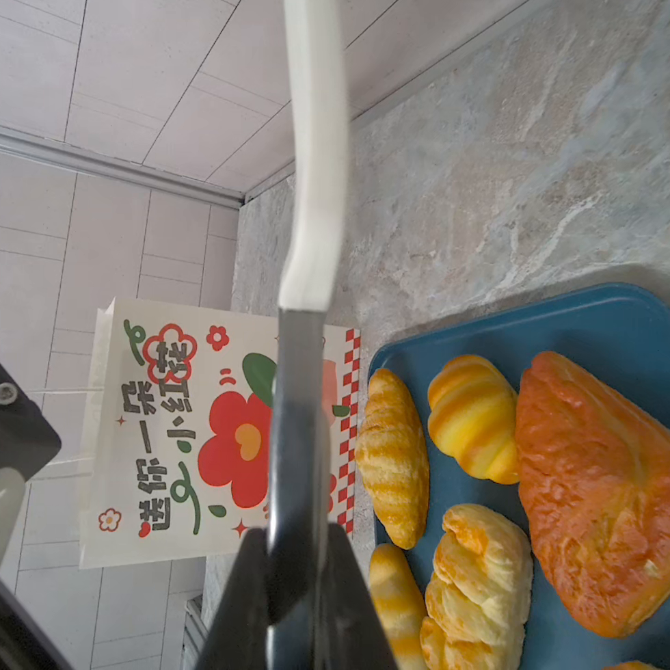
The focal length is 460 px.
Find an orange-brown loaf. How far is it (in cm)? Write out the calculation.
Pixel: (619, 494)
Edges: (539, 560), (648, 415)
Size in pixels = √((648 − 539)² + (560 − 415)²) = 181 px
Actual size ≈ 10.0 cm
Depth = focal length × actual size / size in pixels = 460 × 10.0 / 181 = 25.4 cm
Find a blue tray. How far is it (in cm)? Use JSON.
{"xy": [610, 326], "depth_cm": 29.2}
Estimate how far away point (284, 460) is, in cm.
8.6
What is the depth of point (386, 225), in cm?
50.9
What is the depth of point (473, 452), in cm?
32.0
